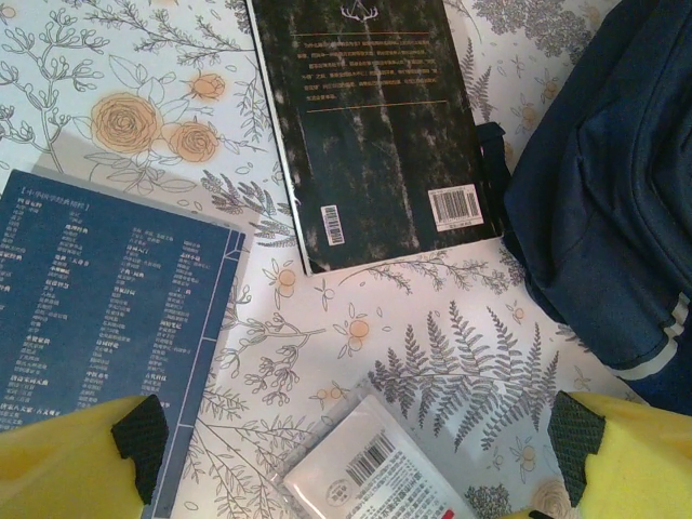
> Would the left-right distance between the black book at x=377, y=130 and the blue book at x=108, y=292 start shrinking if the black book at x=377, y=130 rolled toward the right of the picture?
no
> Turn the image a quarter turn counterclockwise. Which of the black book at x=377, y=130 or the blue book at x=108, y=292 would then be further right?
the blue book
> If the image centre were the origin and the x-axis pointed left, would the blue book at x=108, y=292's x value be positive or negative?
positive
